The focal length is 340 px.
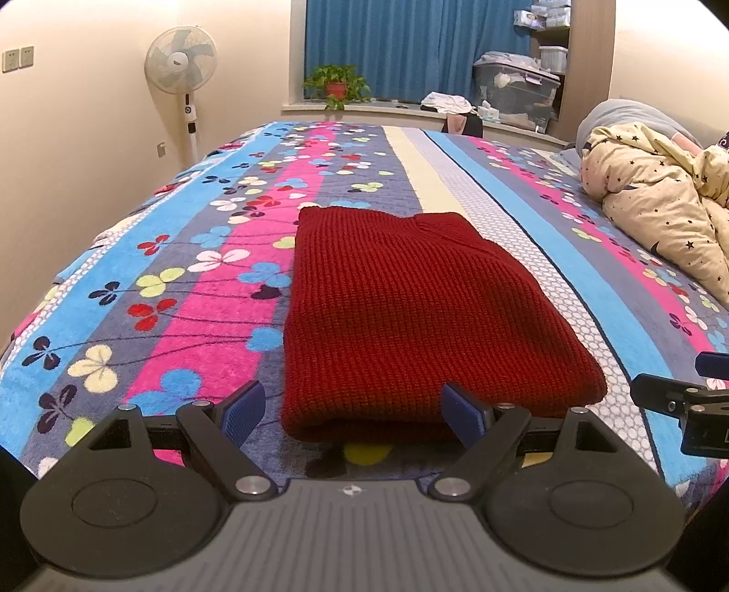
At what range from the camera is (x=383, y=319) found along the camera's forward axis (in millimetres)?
248

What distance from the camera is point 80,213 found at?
1.161 metres

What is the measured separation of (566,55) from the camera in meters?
1.588

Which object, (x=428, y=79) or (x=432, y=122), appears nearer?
(x=432, y=122)

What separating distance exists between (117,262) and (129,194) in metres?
1.540

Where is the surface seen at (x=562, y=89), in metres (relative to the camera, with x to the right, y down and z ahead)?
(1.498, -1.554, 1.723)

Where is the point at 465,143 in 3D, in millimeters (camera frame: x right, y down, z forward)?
(517, -752, 1391)

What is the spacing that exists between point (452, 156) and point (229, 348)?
3.540ft

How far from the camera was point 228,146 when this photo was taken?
1051mm

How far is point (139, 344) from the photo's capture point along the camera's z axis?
0.987 ft

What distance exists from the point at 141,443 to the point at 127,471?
14 millimetres

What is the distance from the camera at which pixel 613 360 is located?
0.322m

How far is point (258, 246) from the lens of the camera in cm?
47.9

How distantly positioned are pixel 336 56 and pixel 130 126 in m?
1.663

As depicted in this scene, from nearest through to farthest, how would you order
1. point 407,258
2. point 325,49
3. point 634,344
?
point 407,258 → point 634,344 → point 325,49

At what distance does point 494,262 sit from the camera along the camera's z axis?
28.5 centimetres

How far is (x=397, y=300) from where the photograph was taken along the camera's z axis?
0.254m

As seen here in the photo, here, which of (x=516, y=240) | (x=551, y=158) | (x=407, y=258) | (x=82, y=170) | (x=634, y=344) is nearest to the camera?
(x=407, y=258)

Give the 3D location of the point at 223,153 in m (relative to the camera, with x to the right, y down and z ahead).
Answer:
(-0.423, -0.486, 0.956)

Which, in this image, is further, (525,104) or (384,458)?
(525,104)

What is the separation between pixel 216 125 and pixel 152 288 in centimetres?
197.5

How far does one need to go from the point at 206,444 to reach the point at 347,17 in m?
2.953

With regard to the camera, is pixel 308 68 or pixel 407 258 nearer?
pixel 407 258
